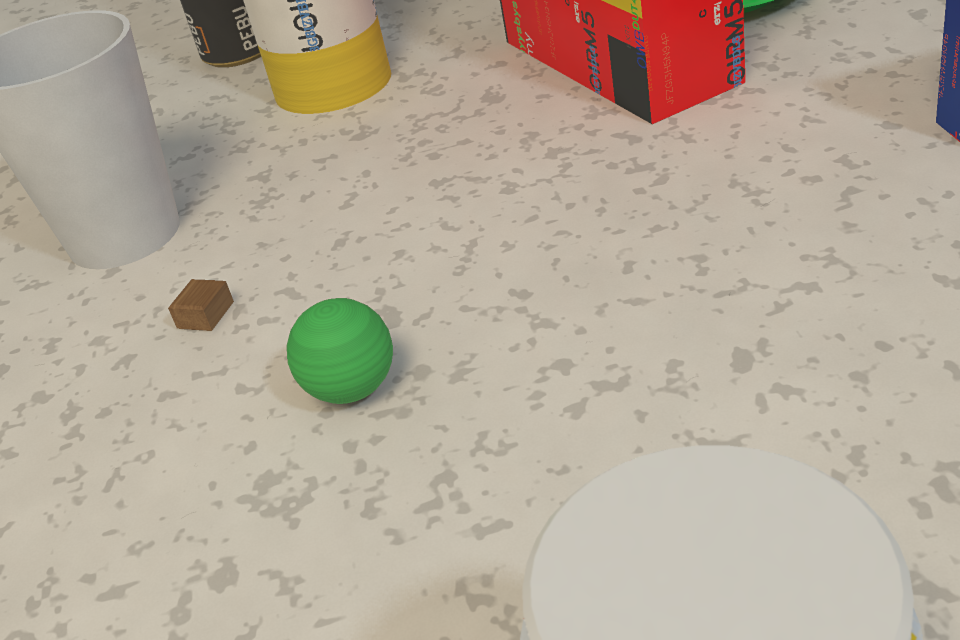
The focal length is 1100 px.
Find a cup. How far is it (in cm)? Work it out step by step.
Position in the image: (86, 137)
Opposite edges: (47, 18), (110, 267)
Size in pixels = √((110 - 47)² + (267 - 18)²) = 257 px
Real size ≈ 13.1 cm
Distance from the camera = focal length × real size / size in pixels = 1100 × 13.1 / 257 = 56.1 cm
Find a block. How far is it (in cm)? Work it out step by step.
Position in the image: (201, 304)
Opposite edges: (182, 328), (220, 281)
Size in pixels = √((220 - 182)² + (328 - 281)²) = 60 px
Real size ≈ 2.8 cm
Distance from the camera = focal length × real size / size in pixels = 1100 × 2.8 / 60 = 51.3 cm
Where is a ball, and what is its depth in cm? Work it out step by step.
Position in the image: (339, 350)
Opposite edges: (287, 351), (392, 351)
Size in pixels = 392 - 287 = 105 px
Real size ≈ 4.1 cm
Distance from the camera = focal length × real size / size in pixels = 1100 × 4.1 / 105 = 43.0 cm
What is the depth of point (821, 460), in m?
0.385
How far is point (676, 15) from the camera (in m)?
0.565
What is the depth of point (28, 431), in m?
0.477
